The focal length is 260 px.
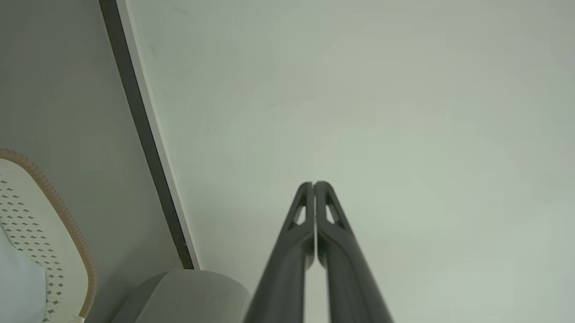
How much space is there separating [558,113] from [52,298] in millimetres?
1123

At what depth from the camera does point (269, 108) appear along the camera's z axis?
0.670m

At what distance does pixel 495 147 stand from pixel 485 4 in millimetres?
353

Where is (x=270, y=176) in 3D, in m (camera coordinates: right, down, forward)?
(-0.045, 0.044, 0.761)

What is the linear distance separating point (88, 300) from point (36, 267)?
0.314 feet

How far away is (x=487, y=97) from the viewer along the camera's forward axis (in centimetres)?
59.2

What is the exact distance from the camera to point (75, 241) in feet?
1.308

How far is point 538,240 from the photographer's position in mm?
752

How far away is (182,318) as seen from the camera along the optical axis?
59.8cm

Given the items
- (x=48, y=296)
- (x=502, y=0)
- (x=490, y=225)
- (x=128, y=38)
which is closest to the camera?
(x=48, y=296)

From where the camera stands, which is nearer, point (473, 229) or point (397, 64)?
point (397, 64)

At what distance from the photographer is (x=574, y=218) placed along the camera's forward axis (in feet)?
2.296

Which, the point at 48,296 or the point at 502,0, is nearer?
the point at 48,296

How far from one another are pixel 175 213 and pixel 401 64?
2.561 ft

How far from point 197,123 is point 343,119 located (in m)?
0.382

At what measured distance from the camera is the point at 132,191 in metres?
0.729

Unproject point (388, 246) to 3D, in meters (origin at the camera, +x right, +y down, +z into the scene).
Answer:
(0.338, 0.283, 0.835)

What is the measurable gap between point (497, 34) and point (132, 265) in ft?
3.494

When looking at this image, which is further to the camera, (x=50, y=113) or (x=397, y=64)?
(x=397, y=64)

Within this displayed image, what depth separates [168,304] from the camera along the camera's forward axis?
63.3cm

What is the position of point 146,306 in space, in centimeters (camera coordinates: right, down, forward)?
(-34.1, 35.1, 63.9)

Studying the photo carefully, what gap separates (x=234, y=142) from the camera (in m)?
0.723

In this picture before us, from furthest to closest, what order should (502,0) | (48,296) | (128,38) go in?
1. (128,38)
2. (502,0)
3. (48,296)
